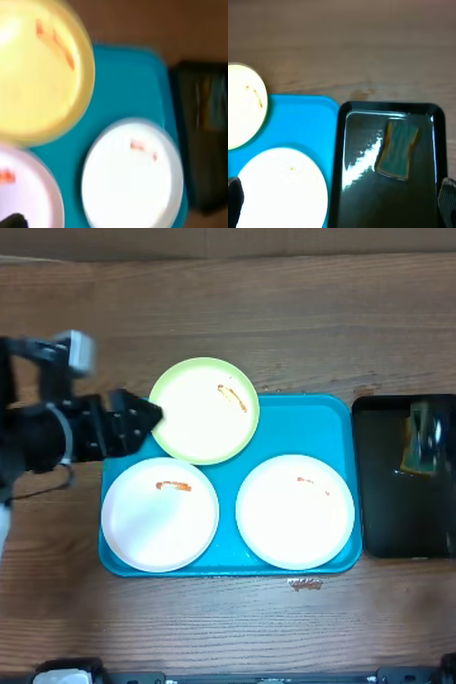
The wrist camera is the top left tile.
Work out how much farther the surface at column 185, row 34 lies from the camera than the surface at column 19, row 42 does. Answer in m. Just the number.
0.188
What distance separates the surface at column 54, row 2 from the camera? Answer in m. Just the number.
0.355
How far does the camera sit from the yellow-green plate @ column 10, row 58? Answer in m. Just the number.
0.343
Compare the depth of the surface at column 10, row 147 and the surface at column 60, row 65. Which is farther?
surface at column 60, row 65
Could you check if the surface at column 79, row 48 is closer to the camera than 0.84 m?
Yep
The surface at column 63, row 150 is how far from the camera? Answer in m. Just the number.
0.371
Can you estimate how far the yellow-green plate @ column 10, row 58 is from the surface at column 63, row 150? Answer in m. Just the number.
0.129
